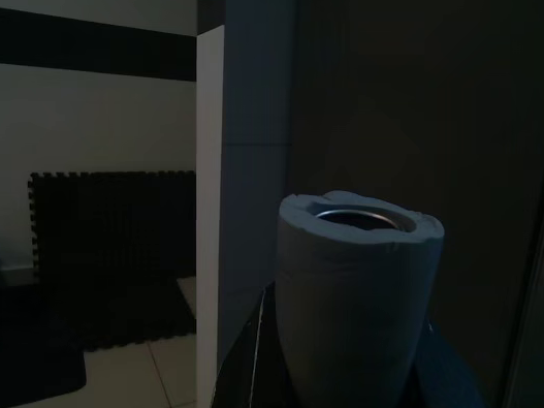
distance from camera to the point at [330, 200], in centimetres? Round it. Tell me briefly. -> Around 8 centimetres.
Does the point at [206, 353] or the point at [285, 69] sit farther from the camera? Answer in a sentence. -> I'd go with the point at [206, 353].
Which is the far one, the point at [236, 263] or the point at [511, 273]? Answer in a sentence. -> It would be the point at [236, 263].
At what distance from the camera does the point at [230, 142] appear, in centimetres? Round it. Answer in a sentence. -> That's 71 centimetres.
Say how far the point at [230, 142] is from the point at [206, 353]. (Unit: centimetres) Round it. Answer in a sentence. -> I'd say 42 centimetres.
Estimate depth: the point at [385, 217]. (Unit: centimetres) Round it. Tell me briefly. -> 7 centimetres.
